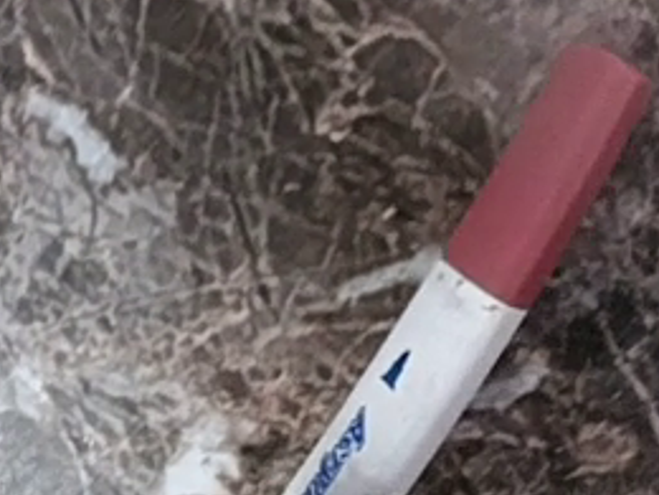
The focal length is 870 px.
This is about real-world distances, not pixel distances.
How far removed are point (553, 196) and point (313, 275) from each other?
31 millimetres

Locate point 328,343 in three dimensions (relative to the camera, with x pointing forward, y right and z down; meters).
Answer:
(0.109, 0.000, 0.012)

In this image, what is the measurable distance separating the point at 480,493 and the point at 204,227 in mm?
50

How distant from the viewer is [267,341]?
0.11 metres

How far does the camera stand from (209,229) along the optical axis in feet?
0.35

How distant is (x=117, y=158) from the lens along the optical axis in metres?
0.11

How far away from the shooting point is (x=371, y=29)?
0.10 meters

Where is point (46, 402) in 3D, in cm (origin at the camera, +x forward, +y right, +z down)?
(11.2, -3.8, 2.2)

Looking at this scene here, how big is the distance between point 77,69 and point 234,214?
0.03 m

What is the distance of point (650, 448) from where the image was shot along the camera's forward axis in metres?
0.11

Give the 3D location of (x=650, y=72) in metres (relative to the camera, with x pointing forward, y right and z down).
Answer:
(0.102, 0.040, -0.021)

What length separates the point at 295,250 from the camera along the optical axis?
0.351 feet

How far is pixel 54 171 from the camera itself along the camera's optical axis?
0.11m

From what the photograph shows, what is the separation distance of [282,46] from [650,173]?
0.05m

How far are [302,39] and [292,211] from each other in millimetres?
21

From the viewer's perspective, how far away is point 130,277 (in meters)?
0.11

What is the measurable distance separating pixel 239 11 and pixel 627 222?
5.5 cm

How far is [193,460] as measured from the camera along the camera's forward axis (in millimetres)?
112
